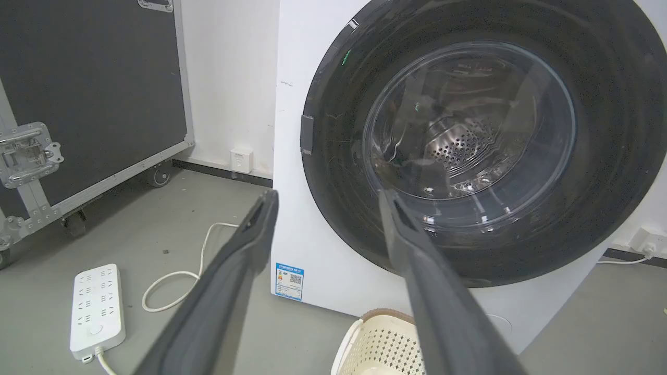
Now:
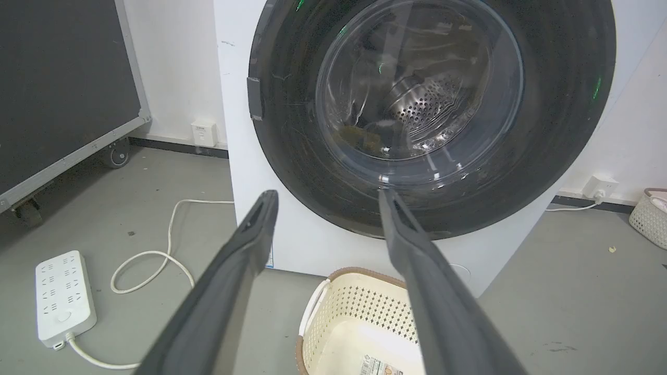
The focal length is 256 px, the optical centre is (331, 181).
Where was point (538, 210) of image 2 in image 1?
[591, 262]
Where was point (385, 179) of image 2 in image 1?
[430, 220]
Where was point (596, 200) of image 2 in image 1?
[646, 254]
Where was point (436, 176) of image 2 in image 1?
[484, 219]
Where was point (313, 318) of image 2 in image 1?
[344, 360]
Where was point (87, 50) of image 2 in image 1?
[149, 79]
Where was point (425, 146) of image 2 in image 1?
[468, 187]
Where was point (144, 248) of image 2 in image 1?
[176, 268]
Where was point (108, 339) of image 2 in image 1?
[134, 358]
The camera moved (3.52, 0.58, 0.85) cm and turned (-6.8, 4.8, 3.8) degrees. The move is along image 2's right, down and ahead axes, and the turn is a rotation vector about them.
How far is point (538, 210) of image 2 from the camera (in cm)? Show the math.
Match in image 1: (591, 262)
Lens distortion: too large to triangulate
Depth by eye ≈ 46.9 cm
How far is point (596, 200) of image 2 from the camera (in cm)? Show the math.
Match in image 1: (646, 254)
Lens distortion: too large to triangulate
Depth by eye ≈ 100.6 cm
